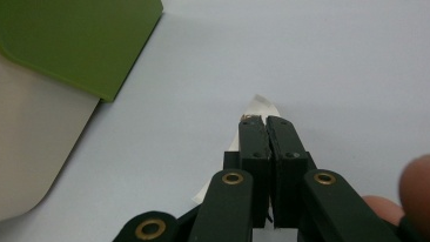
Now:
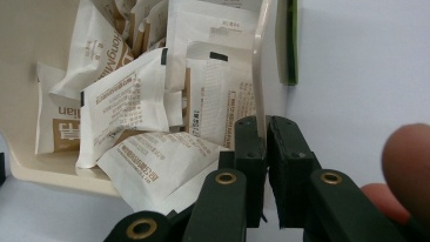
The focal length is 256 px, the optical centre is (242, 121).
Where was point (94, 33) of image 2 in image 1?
out of view
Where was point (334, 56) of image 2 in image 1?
[167, 68]
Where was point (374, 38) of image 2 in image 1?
[216, 45]
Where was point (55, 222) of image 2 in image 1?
out of view
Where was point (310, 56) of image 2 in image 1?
[145, 68]
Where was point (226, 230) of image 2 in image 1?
on the gripper
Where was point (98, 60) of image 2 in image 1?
out of view
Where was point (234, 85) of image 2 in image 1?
out of view
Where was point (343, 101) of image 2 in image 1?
[150, 120]
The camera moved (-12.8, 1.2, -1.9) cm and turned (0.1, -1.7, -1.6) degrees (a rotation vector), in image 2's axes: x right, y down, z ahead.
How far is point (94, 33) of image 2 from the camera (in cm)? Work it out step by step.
In image 1: out of view, so can't triangulate
Depth ~ 15.1 cm
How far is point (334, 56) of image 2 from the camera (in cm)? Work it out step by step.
In image 1: (167, 68)
Lens distortion: small
Corrected for the turn = (167, 68) rotated by (-0.1, 1.7, 1.6) degrees = (177, 67)
Shift in x = 177 - 334 = -157 px
Pixels from centre = 177 - 242 = -65 px
Depth = (focal length * move right - pixels from centre * move ahead) / shift = (256 * (-12.8) - (-65) * (-1.9)) / (-157) = (-3276.8 - 123.5) / (-157) = -3400.3 / (-157) = 21.7 cm
